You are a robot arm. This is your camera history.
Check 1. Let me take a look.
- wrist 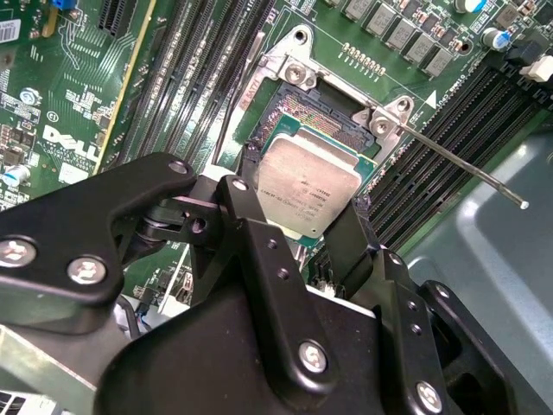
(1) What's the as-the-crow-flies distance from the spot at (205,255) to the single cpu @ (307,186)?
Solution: 6 cm
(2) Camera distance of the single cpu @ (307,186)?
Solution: 15 cm
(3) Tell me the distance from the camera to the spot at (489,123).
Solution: 16 cm
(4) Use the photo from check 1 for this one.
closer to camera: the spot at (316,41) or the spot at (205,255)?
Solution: The spot at (205,255)
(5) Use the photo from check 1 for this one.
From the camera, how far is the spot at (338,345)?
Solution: 8 cm
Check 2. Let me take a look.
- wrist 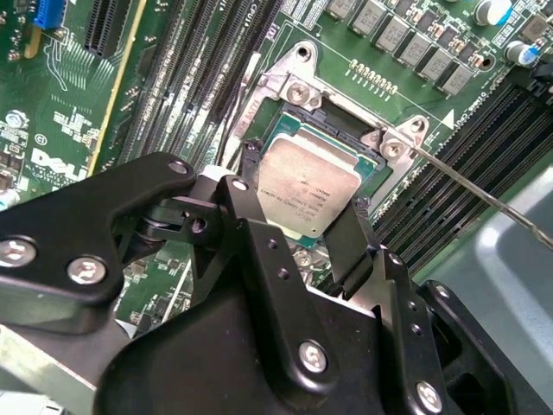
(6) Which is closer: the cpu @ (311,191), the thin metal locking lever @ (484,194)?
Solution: The thin metal locking lever
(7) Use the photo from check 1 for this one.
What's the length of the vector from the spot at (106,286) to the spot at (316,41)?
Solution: 13 cm
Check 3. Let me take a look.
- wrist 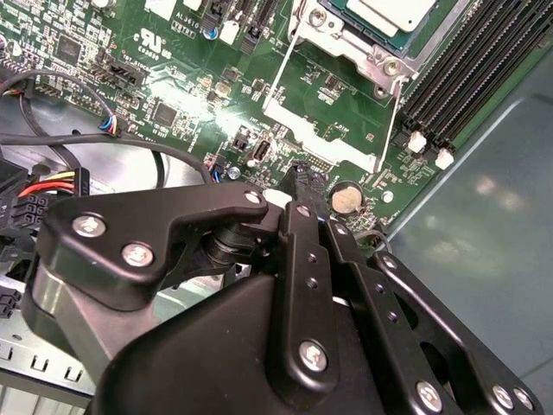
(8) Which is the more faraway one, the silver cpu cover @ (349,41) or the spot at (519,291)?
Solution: The silver cpu cover @ (349,41)
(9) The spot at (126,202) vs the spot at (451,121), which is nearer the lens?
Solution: The spot at (126,202)
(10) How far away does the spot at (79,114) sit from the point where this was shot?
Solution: 21 cm
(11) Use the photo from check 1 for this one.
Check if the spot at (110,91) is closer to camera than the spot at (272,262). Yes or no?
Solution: No
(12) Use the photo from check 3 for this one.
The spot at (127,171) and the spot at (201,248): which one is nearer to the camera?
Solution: The spot at (201,248)
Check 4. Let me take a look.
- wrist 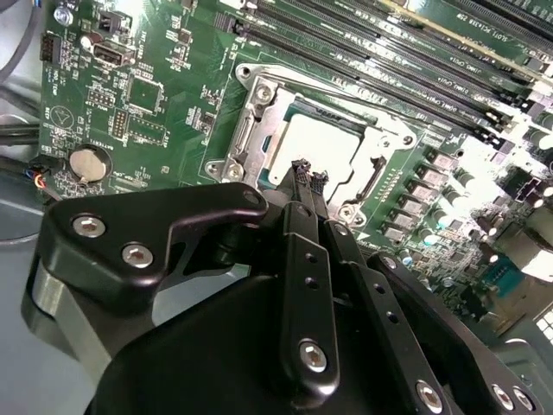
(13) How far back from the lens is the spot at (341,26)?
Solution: 16 cm
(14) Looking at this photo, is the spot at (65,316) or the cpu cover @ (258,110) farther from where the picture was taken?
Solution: The cpu cover @ (258,110)
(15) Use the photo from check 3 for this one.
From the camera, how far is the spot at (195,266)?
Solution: 11 cm
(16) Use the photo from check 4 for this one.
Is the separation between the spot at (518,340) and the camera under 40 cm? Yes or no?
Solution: Yes
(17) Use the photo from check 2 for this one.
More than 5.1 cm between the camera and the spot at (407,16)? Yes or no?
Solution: Yes
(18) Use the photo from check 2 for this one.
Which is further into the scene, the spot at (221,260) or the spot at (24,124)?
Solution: The spot at (24,124)
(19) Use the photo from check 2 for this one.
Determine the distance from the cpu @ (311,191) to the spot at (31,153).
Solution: 13 cm
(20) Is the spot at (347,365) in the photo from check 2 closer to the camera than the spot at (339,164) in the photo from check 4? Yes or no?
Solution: Yes
